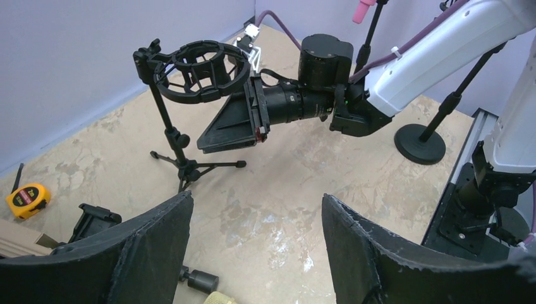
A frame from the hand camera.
the black tripod stand at pixel <186, 164> lateral side relative to the gripper: Left.
jaw tips to the black tripod stand at pixel <186, 164> forward along the tool axis: 22 cm.
